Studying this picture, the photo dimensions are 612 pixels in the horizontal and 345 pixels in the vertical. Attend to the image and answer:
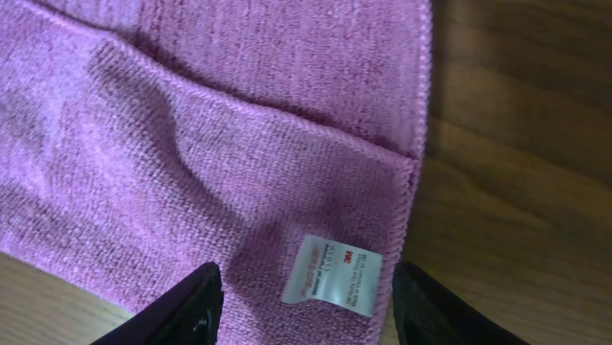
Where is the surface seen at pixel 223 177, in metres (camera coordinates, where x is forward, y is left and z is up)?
(0.112, 0.029, -0.002)

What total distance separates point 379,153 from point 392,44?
0.042 m

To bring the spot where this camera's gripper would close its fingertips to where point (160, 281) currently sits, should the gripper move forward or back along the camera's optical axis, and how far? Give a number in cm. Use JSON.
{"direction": "forward", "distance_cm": 1.9}

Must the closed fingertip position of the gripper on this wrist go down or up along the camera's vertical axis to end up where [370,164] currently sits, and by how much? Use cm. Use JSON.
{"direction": "up", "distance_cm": 3.7}

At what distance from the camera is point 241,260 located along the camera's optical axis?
107 mm

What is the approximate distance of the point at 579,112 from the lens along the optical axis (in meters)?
0.114

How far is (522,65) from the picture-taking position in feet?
0.385

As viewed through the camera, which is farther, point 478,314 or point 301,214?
point 301,214

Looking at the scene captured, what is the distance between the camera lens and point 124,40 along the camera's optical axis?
0.397 feet

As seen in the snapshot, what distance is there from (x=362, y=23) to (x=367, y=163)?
0.055 metres

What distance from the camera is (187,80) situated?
12.2cm

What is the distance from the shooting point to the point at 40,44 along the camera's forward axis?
0.442 feet

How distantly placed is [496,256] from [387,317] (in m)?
0.048

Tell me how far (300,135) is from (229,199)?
0.034m

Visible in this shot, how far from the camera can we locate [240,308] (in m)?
0.106

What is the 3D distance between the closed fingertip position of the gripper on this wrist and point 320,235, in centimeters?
2.0

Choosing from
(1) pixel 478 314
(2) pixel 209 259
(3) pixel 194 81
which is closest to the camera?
(1) pixel 478 314

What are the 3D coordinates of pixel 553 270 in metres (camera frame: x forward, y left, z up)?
(0.114, -0.093, -0.037)

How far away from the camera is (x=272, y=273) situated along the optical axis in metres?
0.108

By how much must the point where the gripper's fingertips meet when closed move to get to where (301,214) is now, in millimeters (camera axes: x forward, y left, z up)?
(16, 0, 20)

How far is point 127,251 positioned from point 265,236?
54 mm

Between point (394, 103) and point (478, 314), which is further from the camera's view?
point (394, 103)

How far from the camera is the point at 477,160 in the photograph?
4.68 inches

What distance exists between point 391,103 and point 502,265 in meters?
0.075

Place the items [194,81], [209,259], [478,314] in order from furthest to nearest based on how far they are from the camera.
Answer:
[194,81] > [209,259] > [478,314]

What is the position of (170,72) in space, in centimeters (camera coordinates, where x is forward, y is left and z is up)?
(12.3, 5.3, 3.9)

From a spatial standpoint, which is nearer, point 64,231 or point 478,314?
point 478,314
